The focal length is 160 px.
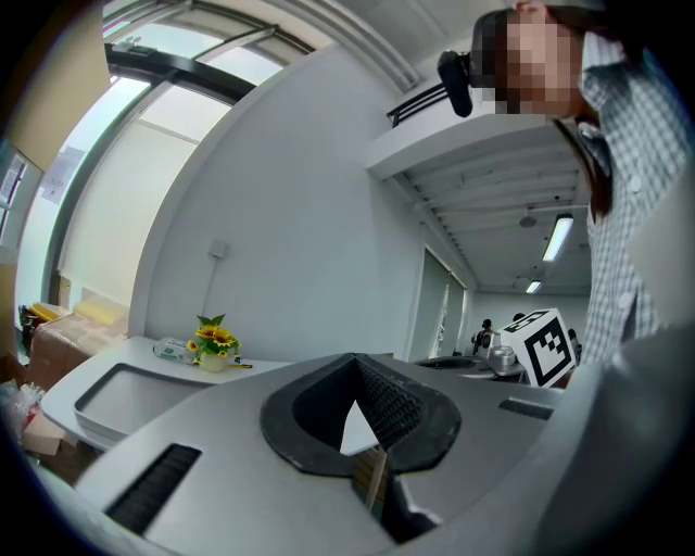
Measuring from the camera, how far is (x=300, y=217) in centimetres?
97.6

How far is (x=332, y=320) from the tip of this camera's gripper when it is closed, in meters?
1.069

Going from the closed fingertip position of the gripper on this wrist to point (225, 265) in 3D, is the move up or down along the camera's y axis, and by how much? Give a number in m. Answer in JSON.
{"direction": "up", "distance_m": 0.105}

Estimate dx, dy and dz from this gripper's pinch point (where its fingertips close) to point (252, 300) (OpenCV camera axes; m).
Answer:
(-0.528, 0.079, 0.694)

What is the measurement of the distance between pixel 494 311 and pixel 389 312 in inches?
173.87

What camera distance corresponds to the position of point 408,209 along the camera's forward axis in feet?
5.996

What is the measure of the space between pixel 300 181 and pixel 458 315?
15.631 feet

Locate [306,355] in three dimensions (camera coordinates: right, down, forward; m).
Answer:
(-0.277, 0.524, 0.994)

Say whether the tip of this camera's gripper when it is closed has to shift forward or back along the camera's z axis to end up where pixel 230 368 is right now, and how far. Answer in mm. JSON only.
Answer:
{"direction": "forward", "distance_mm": 424}

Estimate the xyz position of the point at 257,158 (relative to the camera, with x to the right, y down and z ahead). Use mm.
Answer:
(-542, -702, 777)

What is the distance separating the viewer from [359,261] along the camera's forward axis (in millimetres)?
1305

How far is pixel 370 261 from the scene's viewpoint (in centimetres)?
139.0

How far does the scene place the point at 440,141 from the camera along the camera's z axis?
929mm

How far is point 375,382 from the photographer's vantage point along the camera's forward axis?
0.284ft

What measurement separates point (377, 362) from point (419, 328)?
8.675ft

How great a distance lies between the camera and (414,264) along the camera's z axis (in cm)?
191.9

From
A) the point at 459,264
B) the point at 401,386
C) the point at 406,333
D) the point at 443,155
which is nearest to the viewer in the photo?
the point at 401,386

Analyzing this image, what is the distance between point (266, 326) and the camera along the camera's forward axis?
2.770ft

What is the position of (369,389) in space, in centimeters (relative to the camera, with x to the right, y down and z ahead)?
(1.3, 7.1, 9.0)

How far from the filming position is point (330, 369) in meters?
0.087

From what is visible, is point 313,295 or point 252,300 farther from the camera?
point 313,295

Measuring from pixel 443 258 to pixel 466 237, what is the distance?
59.0cm

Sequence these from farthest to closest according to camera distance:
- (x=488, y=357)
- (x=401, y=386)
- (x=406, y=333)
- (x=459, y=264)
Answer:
(x=459, y=264) > (x=406, y=333) > (x=488, y=357) > (x=401, y=386)

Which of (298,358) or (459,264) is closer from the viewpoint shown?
(298,358)

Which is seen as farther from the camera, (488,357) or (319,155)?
(319,155)

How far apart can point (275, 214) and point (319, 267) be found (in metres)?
0.431

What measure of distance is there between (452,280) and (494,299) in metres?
1.975
